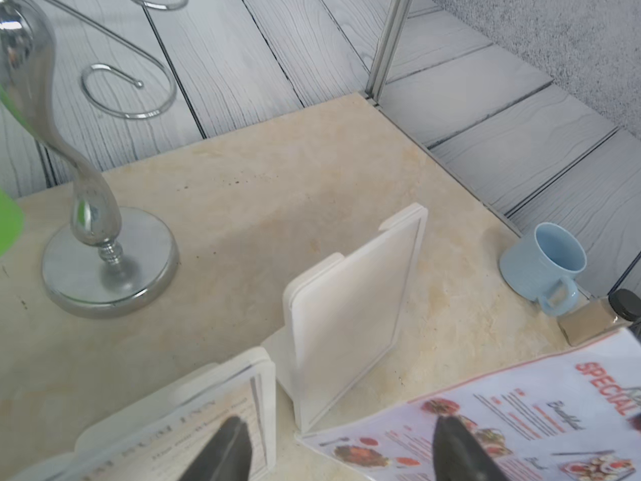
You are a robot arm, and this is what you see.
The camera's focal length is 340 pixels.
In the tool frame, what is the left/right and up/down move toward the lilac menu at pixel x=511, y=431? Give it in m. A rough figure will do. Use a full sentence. Aligning the claw with the lilac menu at pixel x=511, y=431 in gripper coordinates takes 0.09 m to the right and 0.07 m down.
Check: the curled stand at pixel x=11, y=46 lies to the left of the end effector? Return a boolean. True
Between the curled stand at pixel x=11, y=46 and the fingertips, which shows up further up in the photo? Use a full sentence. The curled stand at pixel x=11, y=46 is further up in the photo.
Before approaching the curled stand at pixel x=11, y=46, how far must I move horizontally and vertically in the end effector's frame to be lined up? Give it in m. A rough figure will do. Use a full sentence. To line the gripper up with the curled stand at pixel x=11, y=46 in its own frame, it should move 0.22 m to the left and 0.09 m up.
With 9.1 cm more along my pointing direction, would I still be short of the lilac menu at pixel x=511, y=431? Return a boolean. False
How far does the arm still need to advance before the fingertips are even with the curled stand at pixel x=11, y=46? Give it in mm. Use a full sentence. The along-axis distance from the fingertips to the curled stand at pixel x=11, y=46 works out to 194 mm.
